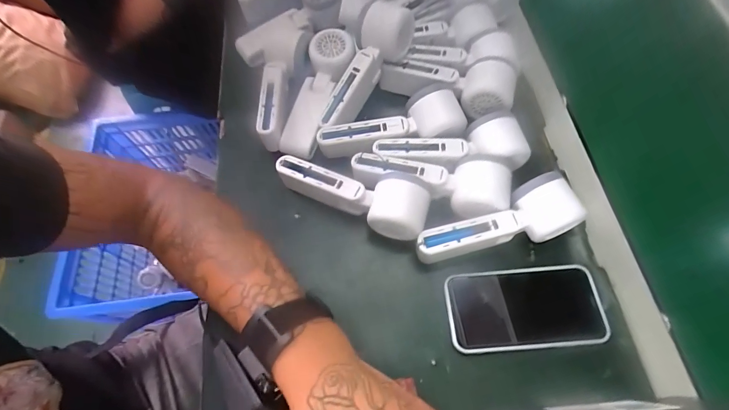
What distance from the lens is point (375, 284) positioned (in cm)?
36.1

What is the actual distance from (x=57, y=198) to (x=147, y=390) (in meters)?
0.278

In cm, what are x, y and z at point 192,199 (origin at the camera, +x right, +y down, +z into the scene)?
(-16.0, -0.5, 33.0)

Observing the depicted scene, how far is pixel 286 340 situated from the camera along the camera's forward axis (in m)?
0.245

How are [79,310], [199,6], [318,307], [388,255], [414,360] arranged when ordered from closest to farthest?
[318,307] → [414,360] → [388,255] → [199,6] → [79,310]

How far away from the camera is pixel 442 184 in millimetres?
371

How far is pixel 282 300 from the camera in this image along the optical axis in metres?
0.265

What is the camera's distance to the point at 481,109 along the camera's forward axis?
41.9cm

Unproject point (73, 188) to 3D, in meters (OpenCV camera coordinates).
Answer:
(-0.217, -0.012, 0.266)

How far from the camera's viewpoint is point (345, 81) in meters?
0.405

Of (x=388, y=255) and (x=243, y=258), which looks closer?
(x=243, y=258)

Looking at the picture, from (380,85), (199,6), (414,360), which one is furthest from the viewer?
(199,6)

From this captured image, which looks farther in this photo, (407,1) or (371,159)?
(407,1)

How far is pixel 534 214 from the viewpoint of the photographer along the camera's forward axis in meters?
0.356

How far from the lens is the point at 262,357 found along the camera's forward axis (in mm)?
252

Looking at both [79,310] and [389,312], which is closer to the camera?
[389,312]

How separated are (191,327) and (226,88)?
1.116 feet

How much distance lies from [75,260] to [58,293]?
7.3cm

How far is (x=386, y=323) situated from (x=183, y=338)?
299 millimetres

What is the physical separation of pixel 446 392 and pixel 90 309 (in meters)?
0.684

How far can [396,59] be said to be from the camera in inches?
16.97

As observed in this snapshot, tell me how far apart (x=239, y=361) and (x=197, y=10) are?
0.511 meters

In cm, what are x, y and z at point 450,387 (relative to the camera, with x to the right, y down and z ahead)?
(8.0, 17.0, 33.2)
